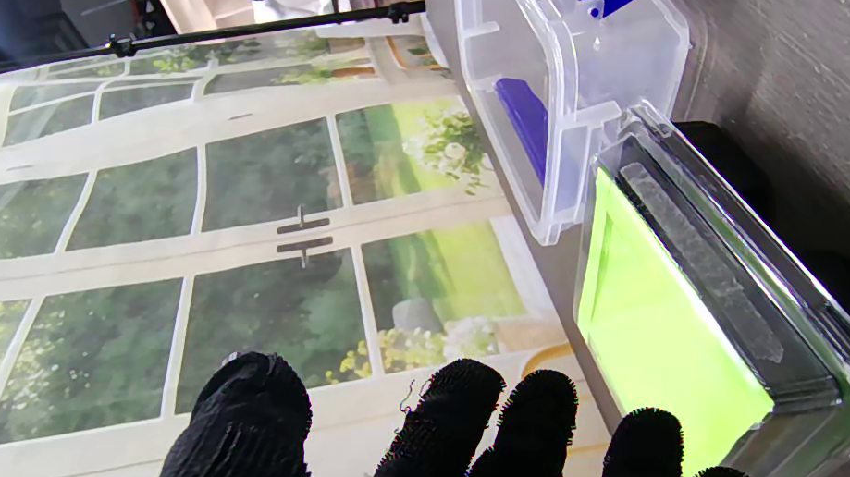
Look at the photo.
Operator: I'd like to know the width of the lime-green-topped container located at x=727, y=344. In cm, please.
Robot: ~13.6 cm
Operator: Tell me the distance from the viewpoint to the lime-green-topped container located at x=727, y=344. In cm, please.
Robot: ~15.9 cm
